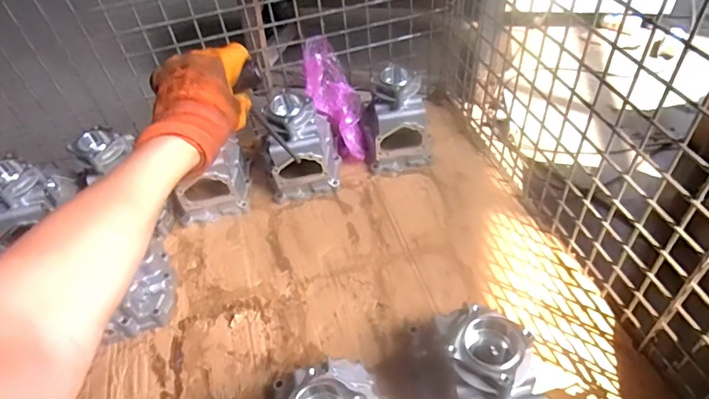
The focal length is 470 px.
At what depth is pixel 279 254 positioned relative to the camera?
977 mm

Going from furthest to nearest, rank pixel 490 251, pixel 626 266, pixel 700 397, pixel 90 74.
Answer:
pixel 90 74, pixel 490 251, pixel 626 266, pixel 700 397

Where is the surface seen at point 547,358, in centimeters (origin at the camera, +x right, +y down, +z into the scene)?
(31.3, 25.8, 75.7)

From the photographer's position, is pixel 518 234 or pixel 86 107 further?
pixel 86 107

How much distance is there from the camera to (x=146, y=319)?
34.22 inches

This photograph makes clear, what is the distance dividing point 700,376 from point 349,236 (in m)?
0.629

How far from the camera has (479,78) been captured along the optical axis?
106.4 cm

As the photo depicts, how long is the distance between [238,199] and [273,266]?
200mm

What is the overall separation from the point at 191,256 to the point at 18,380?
81.4 cm

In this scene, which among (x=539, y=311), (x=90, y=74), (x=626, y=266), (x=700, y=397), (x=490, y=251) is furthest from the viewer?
(x=90, y=74)

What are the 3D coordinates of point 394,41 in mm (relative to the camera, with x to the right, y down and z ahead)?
(97, -389, 1151)

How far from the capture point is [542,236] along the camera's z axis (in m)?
0.951

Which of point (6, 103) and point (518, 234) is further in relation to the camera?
point (6, 103)

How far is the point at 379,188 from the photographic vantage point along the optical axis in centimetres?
109.6

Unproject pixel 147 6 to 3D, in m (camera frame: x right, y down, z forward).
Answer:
(-0.418, -0.389, 0.944)

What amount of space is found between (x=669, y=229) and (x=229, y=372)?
2.368 ft

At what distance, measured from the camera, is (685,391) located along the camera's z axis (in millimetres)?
683

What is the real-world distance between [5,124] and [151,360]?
2.316 ft

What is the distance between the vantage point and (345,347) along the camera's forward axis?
0.830m

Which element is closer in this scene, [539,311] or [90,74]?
[539,311]

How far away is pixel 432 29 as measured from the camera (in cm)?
116.0

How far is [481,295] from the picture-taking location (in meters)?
0.864

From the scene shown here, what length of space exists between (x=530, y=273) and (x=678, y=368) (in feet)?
0.880
